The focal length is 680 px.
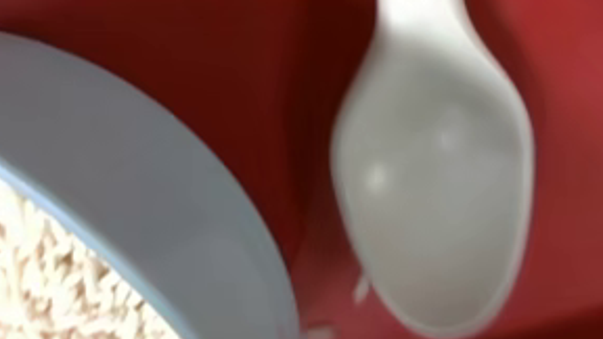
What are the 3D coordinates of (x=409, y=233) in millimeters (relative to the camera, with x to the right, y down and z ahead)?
(18, 11, 116)

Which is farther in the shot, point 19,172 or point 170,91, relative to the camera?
point 170,91

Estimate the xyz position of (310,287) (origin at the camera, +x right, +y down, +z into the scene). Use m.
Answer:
(0.002, 0.023, 0.131)

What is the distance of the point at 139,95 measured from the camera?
4.33 inches

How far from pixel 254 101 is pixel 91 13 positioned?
3.0 centimetres

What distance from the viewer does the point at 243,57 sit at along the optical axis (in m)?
0.112

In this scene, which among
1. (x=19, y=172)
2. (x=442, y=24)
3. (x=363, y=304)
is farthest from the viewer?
(x=363, y=304)

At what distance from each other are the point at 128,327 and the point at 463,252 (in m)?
0.057

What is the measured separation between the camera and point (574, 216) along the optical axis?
12.5 cm

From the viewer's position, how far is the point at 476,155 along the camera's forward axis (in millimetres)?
109

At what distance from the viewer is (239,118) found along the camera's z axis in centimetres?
11.6

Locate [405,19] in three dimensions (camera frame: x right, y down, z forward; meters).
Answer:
(0.015, -0.022, 0.098)

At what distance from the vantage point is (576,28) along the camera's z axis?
0.110 m

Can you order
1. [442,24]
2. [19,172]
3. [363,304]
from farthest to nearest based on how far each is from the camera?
1. [363,304]
2. [442,24]
3. [19,172]

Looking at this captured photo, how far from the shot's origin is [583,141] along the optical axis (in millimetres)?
119

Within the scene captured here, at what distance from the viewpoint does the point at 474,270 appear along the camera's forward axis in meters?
0.116

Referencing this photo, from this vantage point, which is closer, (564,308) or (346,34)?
(346,34)

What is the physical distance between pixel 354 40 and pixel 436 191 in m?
0.028

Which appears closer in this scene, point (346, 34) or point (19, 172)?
point (19, 172)

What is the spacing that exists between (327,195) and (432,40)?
0.117 ft

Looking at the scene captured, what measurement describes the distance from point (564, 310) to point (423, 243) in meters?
0.039

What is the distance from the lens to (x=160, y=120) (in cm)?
10.6
